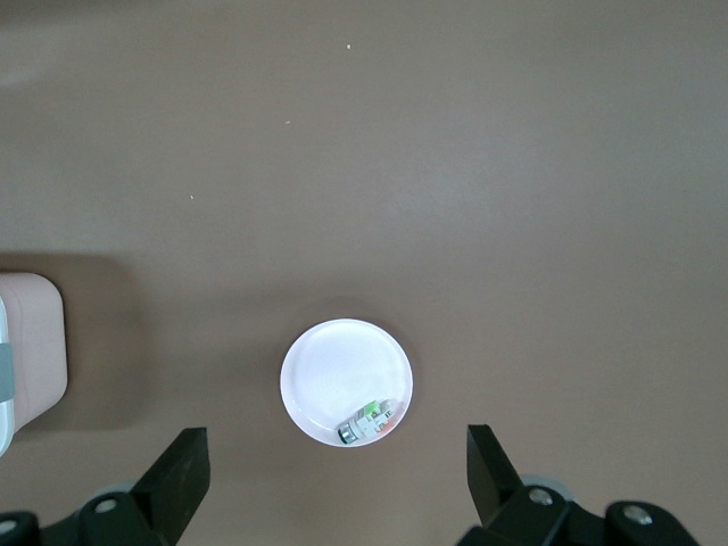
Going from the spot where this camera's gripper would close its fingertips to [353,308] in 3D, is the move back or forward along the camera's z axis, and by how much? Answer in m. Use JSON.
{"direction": "forward", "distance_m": 0.456}

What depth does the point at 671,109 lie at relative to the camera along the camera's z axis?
58.6cm

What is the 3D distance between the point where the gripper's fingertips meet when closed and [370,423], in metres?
0.459

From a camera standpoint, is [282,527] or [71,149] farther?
[282,527]

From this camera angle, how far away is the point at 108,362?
2.076ft

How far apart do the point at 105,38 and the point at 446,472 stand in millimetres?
772

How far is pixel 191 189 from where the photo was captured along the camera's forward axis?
0.607m

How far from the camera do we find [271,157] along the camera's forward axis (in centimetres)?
60.1

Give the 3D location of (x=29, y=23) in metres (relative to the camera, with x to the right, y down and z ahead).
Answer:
(-0.454, -0.338, 0.589)

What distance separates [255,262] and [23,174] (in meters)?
0.346

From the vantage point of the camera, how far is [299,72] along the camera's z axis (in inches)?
23.19

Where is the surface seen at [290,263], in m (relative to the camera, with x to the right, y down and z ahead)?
(-0.106, -0.016, 0.615)

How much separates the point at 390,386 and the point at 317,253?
0.704 feet

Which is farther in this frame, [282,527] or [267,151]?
[282,527]

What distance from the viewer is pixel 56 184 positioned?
60.9 cm

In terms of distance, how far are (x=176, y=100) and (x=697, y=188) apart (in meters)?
0.721

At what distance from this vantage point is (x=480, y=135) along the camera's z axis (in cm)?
59.4

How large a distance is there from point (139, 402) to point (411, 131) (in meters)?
0.548

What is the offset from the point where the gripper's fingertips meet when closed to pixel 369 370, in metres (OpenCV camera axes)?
(0.015, 0.076, 0.461)

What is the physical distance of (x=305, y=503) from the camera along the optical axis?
64.9 centimetres

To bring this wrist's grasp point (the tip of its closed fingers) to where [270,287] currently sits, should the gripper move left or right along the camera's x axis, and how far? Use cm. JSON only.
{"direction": "left", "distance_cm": 12.4}

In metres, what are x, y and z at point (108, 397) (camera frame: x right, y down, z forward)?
(-0.377, 0.179, 0.638)

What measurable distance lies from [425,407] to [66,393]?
1.721ft

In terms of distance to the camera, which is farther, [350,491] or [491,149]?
[350,491]

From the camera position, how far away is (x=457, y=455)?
63.8cm
